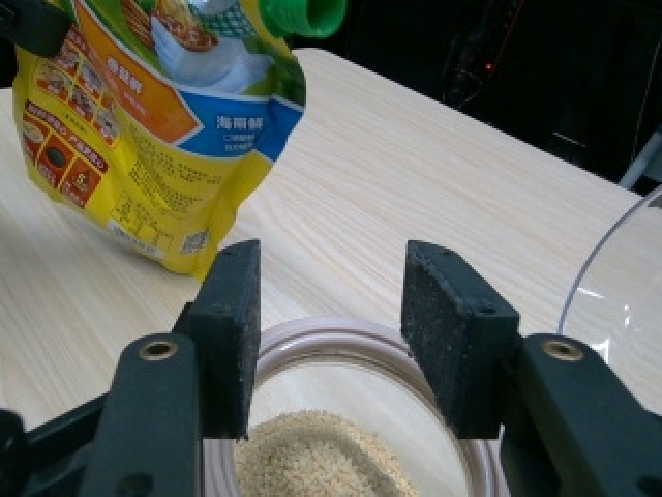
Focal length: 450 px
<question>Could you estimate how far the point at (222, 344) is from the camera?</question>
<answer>About 7.2 cm.</answer>
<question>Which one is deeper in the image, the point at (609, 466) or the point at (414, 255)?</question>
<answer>The point at (414, 255).</answer>
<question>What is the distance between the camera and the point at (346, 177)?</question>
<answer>About 39.4 cm.</answer>
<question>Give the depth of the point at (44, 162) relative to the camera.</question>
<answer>About 22.4 cm.</answer>
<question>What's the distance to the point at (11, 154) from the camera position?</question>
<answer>About 32.6 cm.</answer>
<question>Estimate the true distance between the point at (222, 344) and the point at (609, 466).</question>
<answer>About 5.3 cm.</answer>
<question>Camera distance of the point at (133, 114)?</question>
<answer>About 19.1 cm.</answer>
